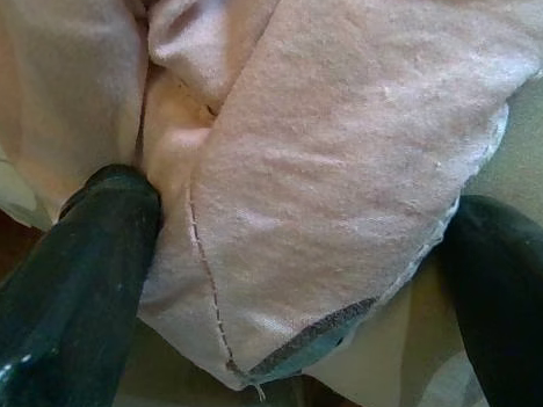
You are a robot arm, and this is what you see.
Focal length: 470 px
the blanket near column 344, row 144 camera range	78 millimeters
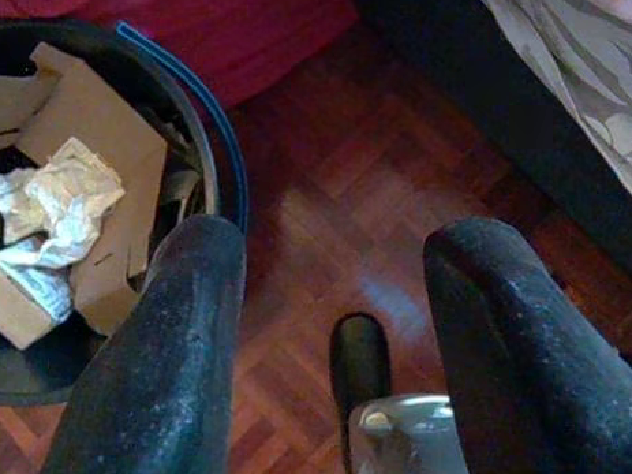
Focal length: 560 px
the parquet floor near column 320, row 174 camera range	683 millimeters
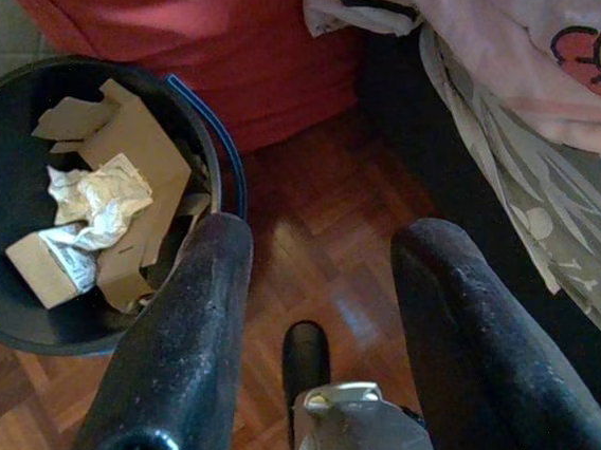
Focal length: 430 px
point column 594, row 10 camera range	259 millimeters
